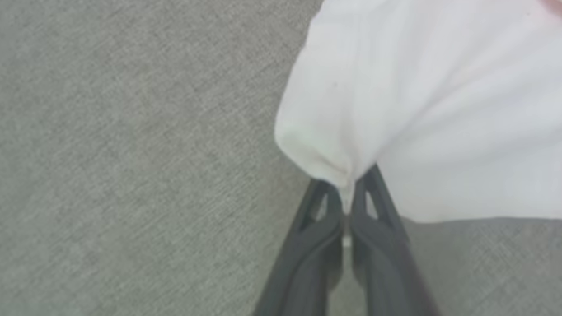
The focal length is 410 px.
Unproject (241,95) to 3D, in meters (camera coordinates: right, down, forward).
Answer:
(-0.017, -0.028, 0.185)

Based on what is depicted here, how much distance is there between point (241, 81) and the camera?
0.187 m

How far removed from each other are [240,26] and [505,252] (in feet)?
0.506

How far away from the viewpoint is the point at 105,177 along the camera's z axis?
192mm

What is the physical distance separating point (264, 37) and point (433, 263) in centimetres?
12.5

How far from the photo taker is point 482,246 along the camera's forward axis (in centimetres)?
15.6

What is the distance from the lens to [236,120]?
184mm

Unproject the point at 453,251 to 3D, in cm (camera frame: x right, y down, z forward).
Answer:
(7.0, 3.9, 15.7)

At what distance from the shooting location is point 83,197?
0.192m

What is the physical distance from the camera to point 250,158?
0.179m

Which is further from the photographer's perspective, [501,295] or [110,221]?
[110,221]

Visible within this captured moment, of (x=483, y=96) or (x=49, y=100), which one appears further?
(x=49, y=100)

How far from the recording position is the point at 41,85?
0.686 ft

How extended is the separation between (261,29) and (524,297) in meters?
0.164

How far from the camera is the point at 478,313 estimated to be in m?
0.153

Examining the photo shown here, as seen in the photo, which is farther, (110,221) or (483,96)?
(110,221)

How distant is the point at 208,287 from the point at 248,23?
4.63 inches
